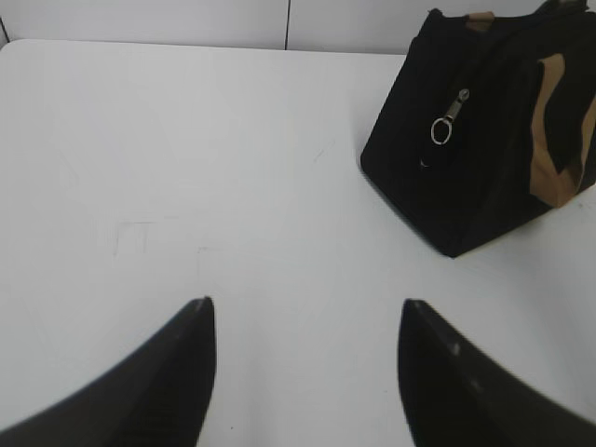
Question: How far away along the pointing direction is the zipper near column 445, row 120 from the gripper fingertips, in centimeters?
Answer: Measured along the approach axis, the fingertips are short of the zipper near column 445, row 120 by 27.1 centimeters.

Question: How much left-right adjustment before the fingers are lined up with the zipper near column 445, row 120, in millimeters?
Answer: The side-to-side move that centers the gripper on the zipper near column 445, row 120 is 113 millimeters right.

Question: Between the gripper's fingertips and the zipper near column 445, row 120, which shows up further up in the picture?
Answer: In the picture, the zipper near column 445, row 120 appears further up.

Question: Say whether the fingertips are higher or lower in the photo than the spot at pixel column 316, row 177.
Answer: In the photo, the fingertips appear lower than the spot at pixel column 316, row 177.

